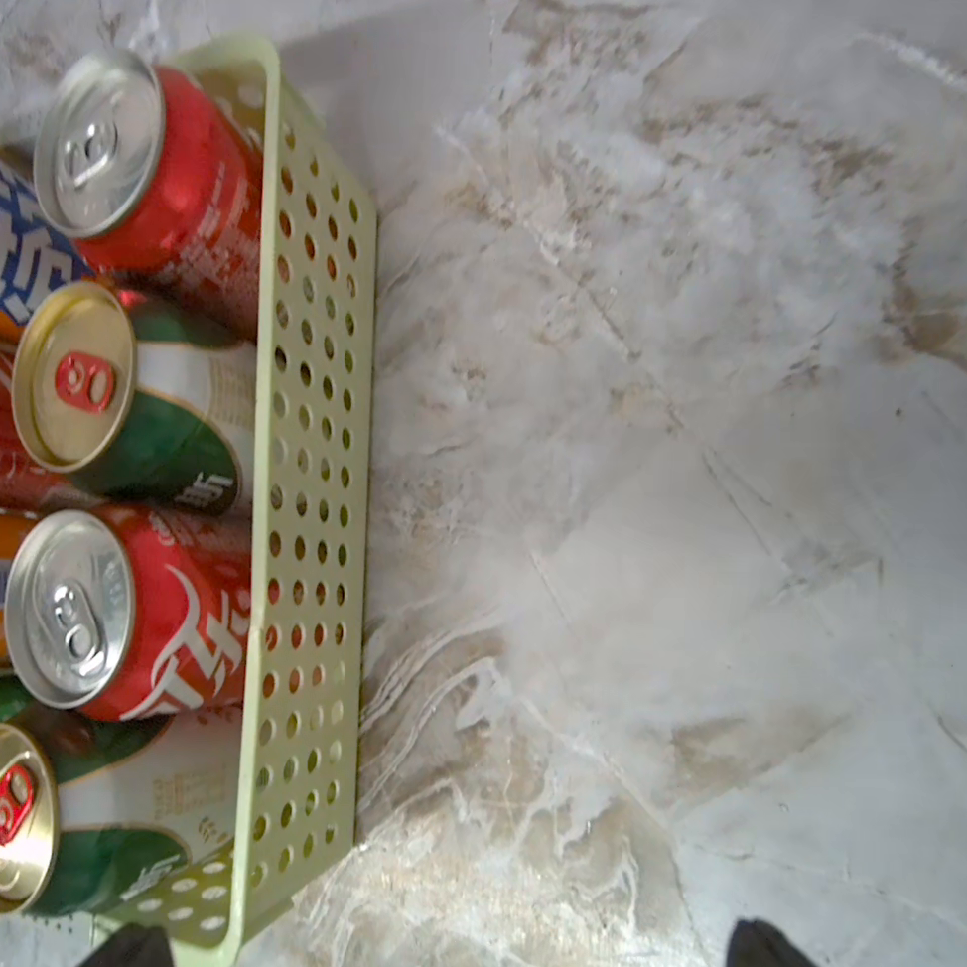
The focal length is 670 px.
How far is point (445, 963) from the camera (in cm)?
27.0
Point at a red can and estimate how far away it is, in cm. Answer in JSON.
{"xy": [148, 172], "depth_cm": 19.5}
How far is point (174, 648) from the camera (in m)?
0.20
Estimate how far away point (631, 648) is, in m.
0.25
